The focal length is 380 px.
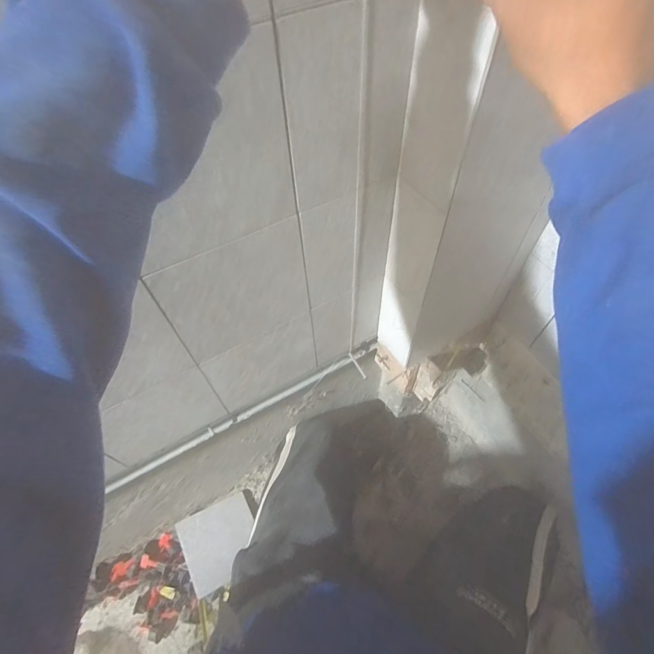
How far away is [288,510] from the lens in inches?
22.90

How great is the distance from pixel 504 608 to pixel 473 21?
0.650 m

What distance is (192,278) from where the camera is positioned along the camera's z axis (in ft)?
1.126

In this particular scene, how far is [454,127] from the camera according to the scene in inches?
11.49

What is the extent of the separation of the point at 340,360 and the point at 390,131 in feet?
1.199

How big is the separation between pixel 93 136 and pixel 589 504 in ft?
1.072

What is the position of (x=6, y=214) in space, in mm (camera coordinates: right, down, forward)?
(-112, -39, 134)

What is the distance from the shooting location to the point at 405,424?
91.1 cm

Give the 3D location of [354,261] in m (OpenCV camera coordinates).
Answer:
(0.033, -0.076, 0.448)

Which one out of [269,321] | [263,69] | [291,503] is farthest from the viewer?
[291,503]

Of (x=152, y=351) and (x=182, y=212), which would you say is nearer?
(x=182, y=212)

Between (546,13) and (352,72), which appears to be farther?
(352,72)

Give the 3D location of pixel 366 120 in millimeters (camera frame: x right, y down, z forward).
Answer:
(33, -171, 317)

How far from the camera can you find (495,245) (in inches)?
17.16

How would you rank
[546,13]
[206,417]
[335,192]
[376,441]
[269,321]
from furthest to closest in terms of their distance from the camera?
[376,441]
[206,417]
[269,321]
[335,192]
[546,13]

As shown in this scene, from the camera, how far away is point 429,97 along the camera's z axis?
0.300m

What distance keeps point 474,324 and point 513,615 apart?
402mm

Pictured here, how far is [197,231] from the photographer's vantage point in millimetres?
310

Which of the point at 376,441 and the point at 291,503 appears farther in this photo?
the point at 376,441

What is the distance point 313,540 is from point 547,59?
1.935 feet

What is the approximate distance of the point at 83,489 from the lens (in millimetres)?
195

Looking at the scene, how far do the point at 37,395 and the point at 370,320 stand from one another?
457mm

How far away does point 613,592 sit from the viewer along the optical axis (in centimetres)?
22.6
